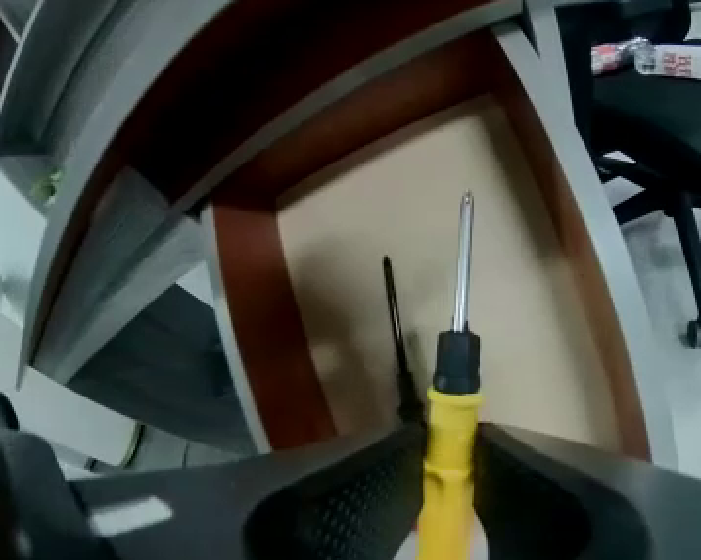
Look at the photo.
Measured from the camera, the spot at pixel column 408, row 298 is 6.8 in away.
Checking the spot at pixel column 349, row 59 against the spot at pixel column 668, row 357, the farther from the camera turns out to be the spot at pixel column 668, row 357.
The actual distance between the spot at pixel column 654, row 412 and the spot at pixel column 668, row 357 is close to 25.7 in.
